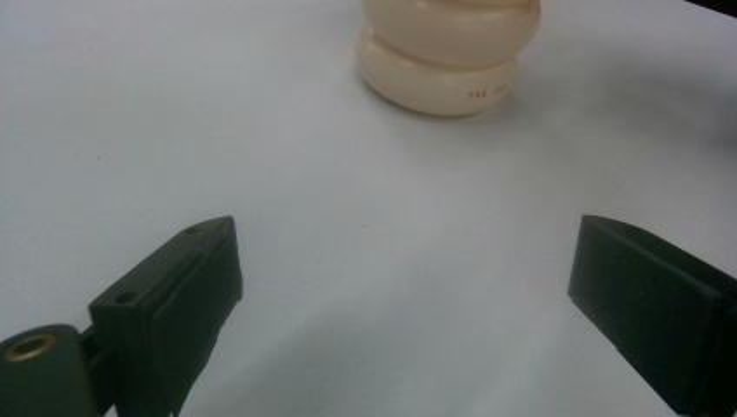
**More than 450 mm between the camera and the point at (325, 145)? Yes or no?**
no

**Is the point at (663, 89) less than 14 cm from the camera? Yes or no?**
no

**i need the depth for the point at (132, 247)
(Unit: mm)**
143 mm

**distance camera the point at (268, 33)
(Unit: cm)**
26.7 cm

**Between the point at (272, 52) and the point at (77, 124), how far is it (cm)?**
12.1 cm

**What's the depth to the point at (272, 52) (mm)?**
251 mm

